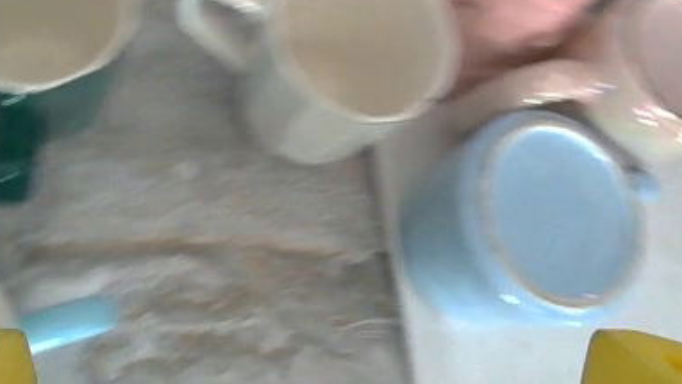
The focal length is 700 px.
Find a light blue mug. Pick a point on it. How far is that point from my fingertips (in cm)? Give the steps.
Where the fingertips would meet: pixel (307, 370), depth ≈ 9.3 cm
Light blue mug: pixel (522, 231), depth ≈ 32.0 cm
Ahead = object depth − fingertip depth = 32.0 − 9.3 = 22.7 cm
Right of the fingertips ≈ 10.1 cm
Down from the fingertips ≈ 2.2 cm
Total distance = √(ahead² + right² + down²) = √(22.7² + 10.1² + 2.2²) = 24.9 cm
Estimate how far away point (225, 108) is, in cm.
39.1
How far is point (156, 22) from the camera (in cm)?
39.6
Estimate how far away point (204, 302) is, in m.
0.353
